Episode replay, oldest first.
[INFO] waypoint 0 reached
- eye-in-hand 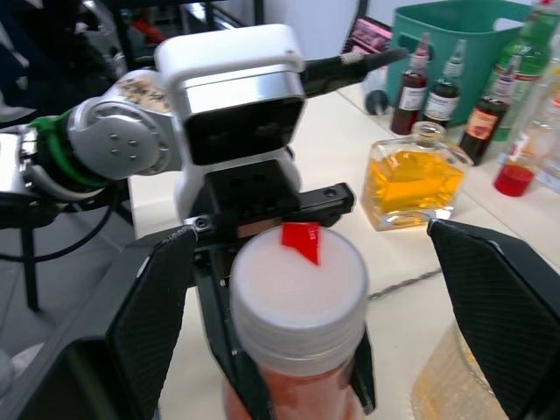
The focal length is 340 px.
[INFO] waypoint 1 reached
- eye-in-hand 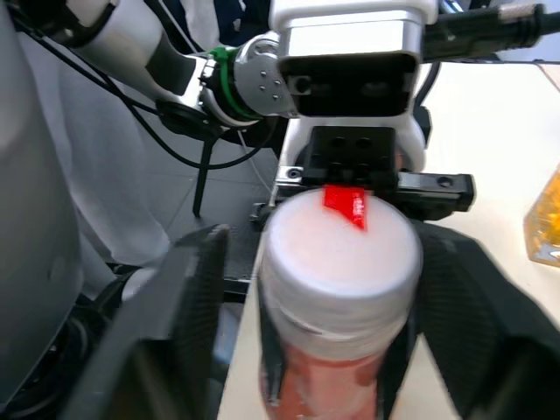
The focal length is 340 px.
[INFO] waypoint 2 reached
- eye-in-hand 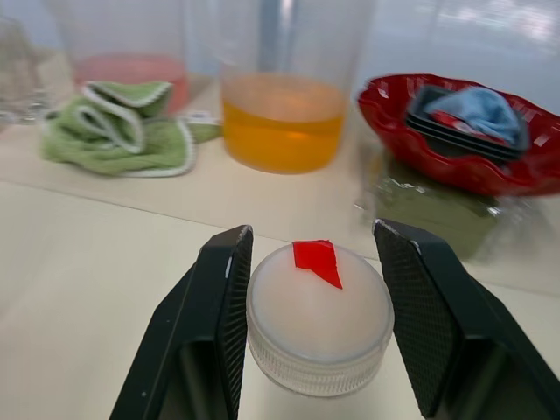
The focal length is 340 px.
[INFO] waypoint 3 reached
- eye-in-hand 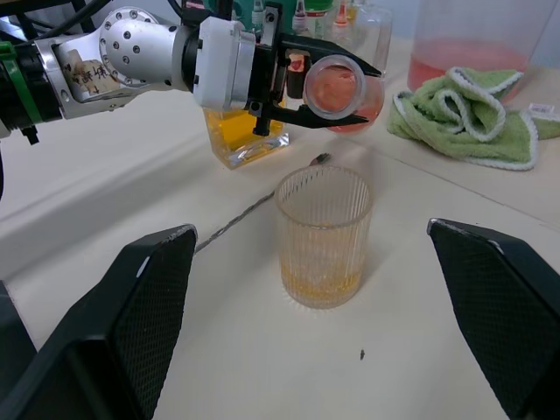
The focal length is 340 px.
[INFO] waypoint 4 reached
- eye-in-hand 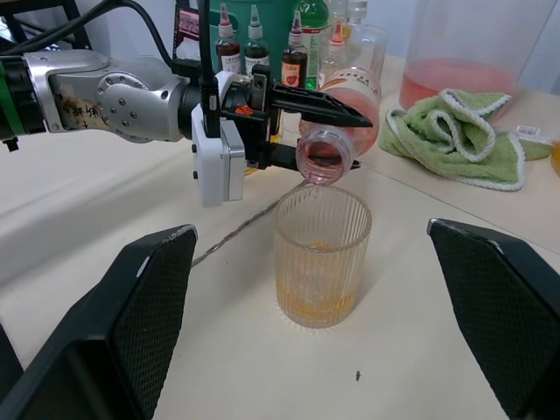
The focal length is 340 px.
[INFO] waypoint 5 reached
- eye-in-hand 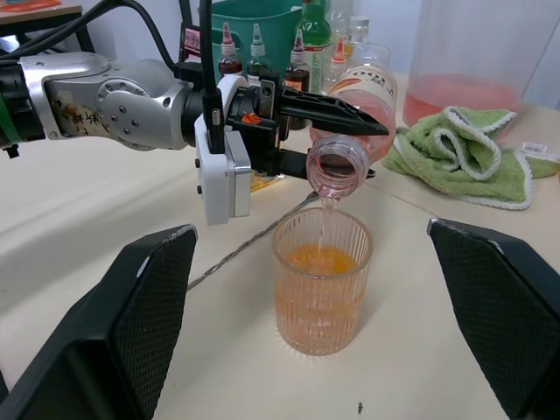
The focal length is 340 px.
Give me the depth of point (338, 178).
about 22.9 cm
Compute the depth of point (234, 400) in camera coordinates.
about 23.9 cm
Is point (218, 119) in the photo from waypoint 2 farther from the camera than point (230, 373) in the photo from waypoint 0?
yes
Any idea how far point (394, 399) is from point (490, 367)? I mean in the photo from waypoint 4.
about 18.9 cm
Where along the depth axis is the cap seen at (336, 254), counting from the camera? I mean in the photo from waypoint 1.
about 8.0 cm
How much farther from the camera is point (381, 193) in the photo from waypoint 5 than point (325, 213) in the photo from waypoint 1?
33.4 cm
